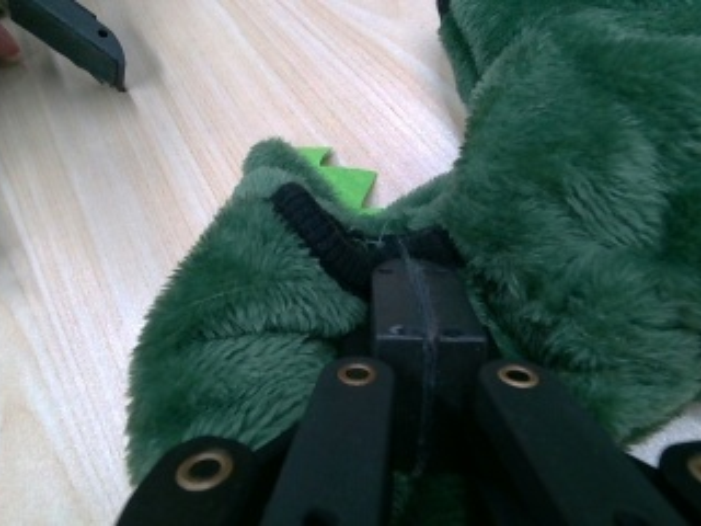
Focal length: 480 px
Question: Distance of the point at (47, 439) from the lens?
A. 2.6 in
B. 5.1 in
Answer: B

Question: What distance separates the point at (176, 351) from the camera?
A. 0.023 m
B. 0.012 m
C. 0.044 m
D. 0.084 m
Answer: D

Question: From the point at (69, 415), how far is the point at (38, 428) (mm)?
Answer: 9 mm

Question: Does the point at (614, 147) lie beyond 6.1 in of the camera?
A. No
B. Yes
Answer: A

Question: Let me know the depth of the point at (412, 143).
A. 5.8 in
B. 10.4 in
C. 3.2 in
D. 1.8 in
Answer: A

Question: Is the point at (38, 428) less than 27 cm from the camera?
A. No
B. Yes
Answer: B

